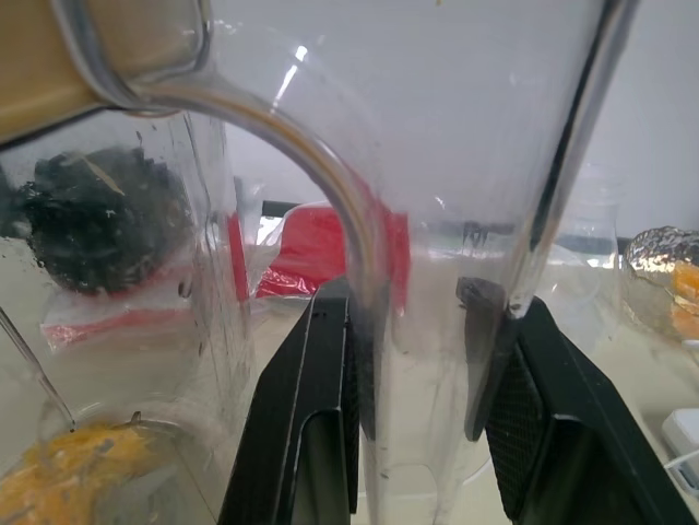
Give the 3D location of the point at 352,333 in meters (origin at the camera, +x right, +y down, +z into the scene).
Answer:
(0.001, 0.011, 0.069)

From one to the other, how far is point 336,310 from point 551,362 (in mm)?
33

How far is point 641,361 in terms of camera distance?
0.379m

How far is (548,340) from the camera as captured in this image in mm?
67

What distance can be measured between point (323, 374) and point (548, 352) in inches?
1.34

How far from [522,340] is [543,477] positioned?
0.78 inches

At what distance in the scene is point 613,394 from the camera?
0.062 m

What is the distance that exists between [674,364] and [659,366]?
14 millimetres

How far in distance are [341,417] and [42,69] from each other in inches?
2.38

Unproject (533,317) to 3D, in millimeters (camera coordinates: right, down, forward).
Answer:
(31, 9, 70)

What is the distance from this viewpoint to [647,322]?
40.4cm

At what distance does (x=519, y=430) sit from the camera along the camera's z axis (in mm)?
65

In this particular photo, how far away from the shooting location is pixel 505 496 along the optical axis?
2.84 inches

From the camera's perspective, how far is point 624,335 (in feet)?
1.332

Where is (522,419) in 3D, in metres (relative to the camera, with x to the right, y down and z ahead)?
(0.026, 0.023, 0.065)

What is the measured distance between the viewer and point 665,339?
1.293 feet

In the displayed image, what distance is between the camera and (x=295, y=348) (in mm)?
67
